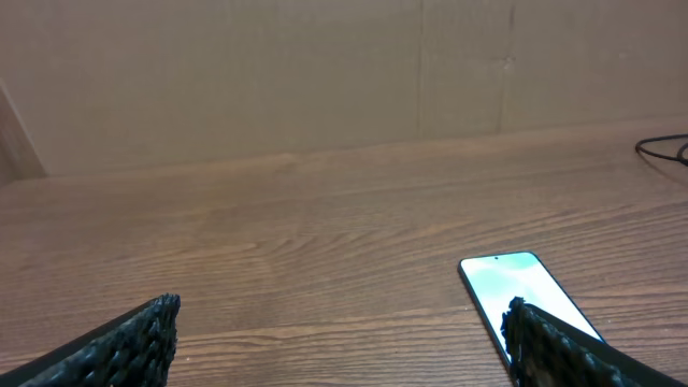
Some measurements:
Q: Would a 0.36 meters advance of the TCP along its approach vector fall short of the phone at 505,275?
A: no
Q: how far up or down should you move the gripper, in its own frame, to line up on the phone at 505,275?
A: 0.133 meters down
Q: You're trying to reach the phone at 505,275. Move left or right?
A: right
